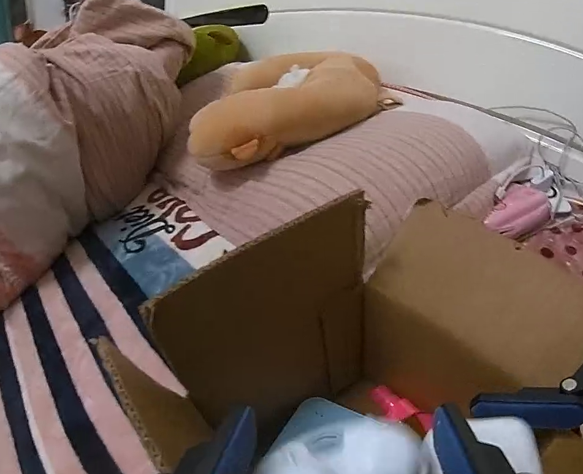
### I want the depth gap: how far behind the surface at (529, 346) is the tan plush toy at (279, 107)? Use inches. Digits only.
11.9

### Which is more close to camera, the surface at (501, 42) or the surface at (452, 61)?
surface at (501, 42)

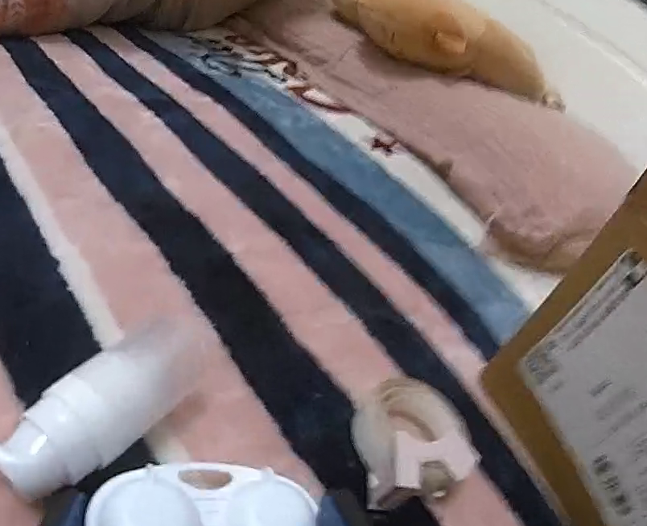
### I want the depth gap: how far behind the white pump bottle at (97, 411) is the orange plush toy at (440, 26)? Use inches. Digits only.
12.8

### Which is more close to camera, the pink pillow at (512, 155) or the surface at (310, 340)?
surface at (310, 340)

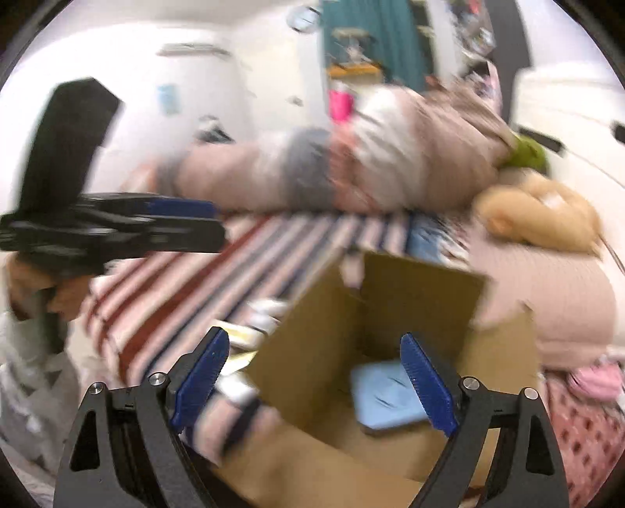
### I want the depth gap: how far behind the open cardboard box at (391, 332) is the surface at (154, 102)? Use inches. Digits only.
56.3

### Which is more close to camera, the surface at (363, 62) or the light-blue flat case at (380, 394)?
light-blue flat case at (380, 394)

